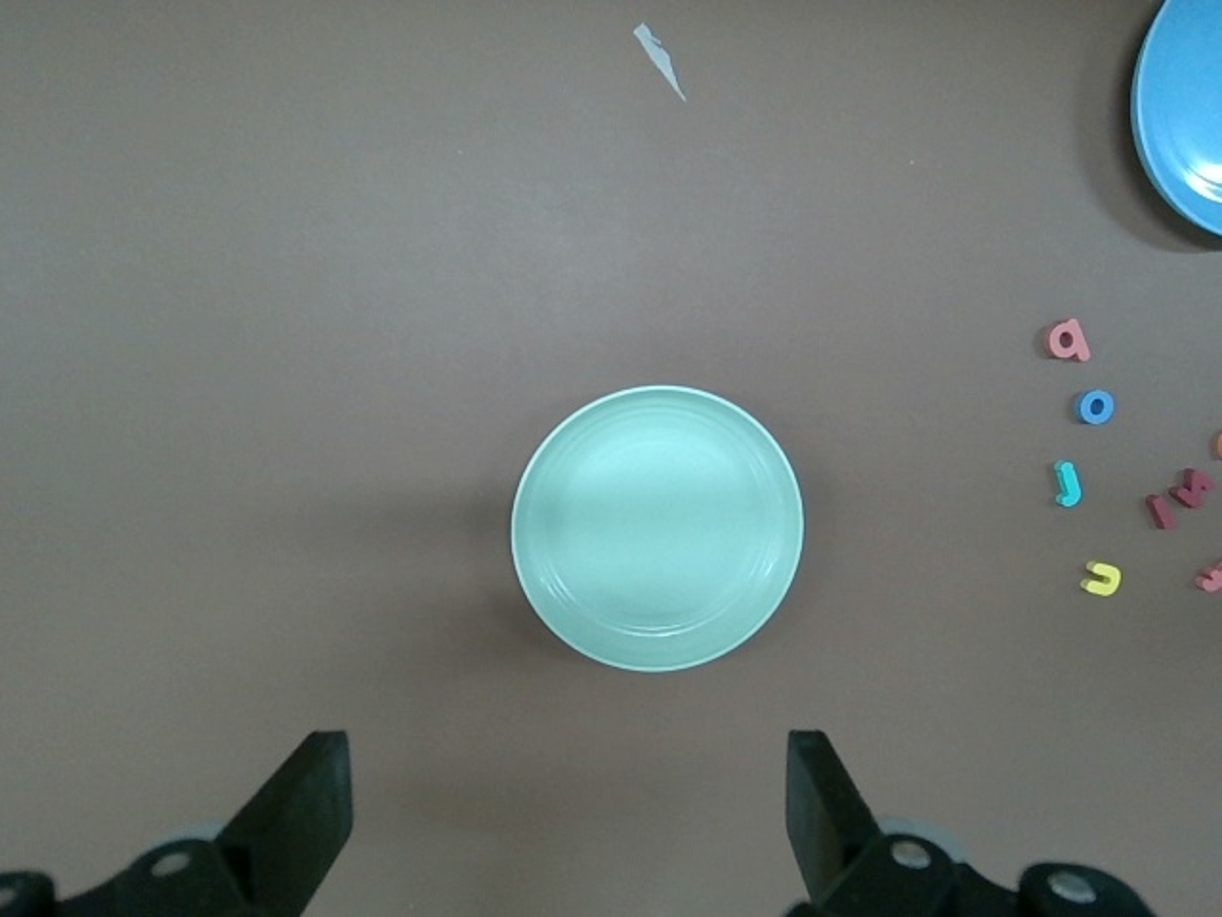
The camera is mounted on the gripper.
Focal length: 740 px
> How far do you reckon the blue plate at (1177, 85) is from the round pale mint-green plate at (655, 526)?
My estimate is 463 mm.
> The round pale mint-green plate at (655, 526) — depth?
It's about 518 mm away.
> Does a 80 mm opening suffice to grasp the round pale mint-green plate at (655, 526) across its width? (Y/N)
N.
